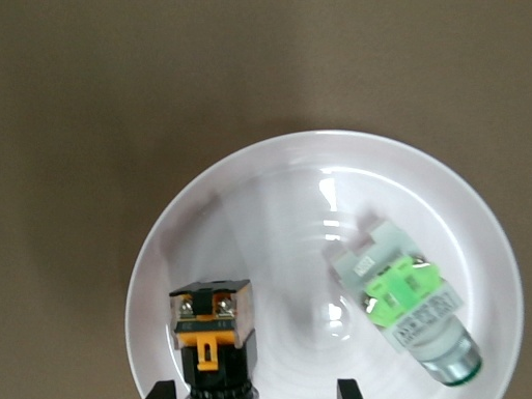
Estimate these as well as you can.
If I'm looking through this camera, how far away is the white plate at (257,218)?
18.8 centimetres
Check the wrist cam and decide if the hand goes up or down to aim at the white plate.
up
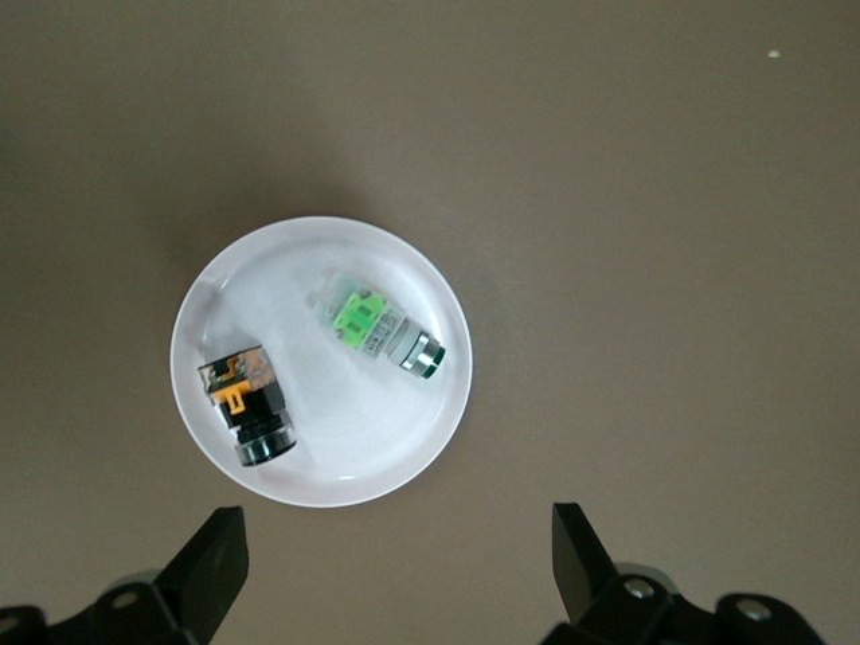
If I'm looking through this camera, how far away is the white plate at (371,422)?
34.5 centimetres
